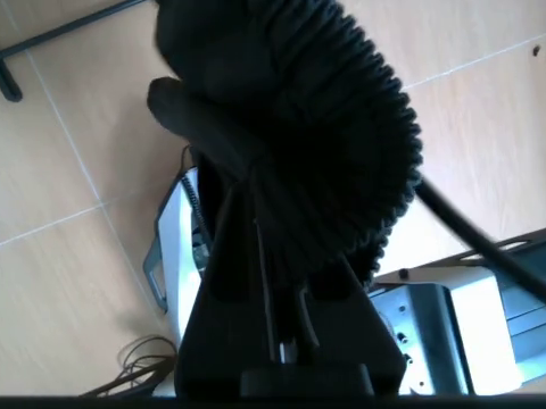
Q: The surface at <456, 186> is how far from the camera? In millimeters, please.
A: About 1425 mm.
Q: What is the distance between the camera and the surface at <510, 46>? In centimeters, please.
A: About 136 cm.
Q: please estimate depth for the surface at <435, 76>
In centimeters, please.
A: About 132 cm.
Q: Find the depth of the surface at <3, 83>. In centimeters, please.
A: About 98 cm.
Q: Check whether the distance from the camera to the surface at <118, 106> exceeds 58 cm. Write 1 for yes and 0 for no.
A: 1
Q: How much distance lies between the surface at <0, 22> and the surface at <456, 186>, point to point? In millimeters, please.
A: About 1568 mm.
